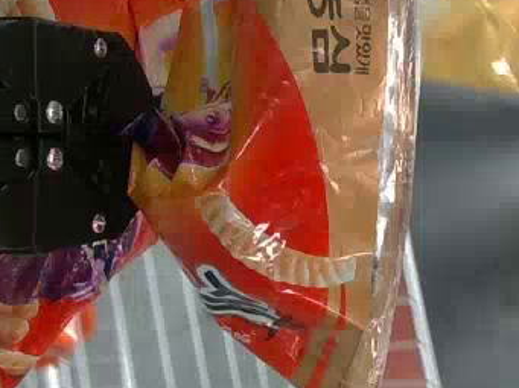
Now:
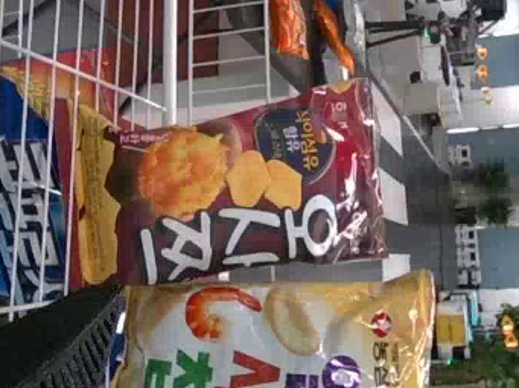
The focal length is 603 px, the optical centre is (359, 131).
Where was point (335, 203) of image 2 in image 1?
out of view
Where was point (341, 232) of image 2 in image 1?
out of view
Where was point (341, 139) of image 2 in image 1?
out of view
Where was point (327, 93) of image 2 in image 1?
out of view
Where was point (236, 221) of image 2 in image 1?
out of view
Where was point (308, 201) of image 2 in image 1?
out of view
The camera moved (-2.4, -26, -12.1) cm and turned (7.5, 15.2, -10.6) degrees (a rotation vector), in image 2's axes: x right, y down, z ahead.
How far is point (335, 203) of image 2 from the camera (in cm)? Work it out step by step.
In image 1: out of view, so can't triangulate
Depth ≈ 49.0 cm
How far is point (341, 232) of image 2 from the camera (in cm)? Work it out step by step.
In image 1: out of view, so can't triangulate
Depth ≈ 49.4 cm
